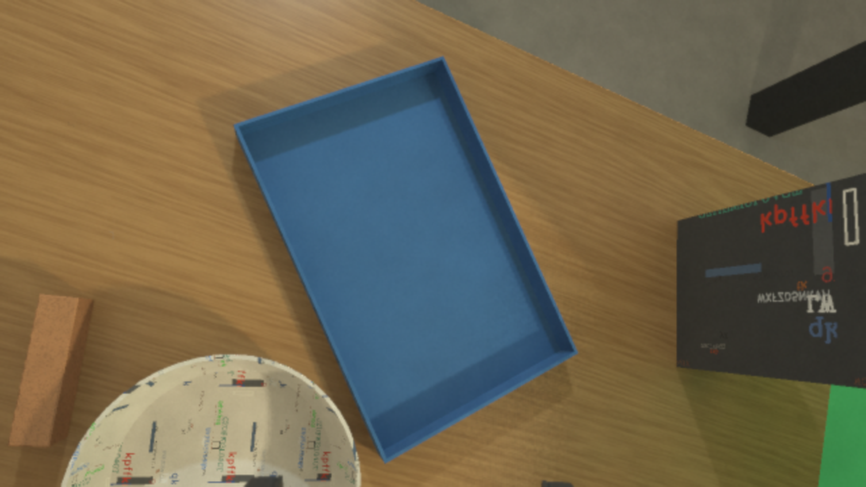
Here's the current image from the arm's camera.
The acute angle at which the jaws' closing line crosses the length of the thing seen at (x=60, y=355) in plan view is 86 deg.
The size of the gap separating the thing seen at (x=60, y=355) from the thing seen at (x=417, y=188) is 11 cm.
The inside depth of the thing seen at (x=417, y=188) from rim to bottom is 2 cm.
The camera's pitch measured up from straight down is 18 deg.
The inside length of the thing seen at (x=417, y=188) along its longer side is 22 cm.
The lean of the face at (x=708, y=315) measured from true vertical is 0 deg.
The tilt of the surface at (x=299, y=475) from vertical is 90 deg.
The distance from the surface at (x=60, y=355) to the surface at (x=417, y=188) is 22 cm.
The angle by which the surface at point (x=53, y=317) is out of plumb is 90 deg.
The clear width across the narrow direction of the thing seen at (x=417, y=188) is 14 cm.
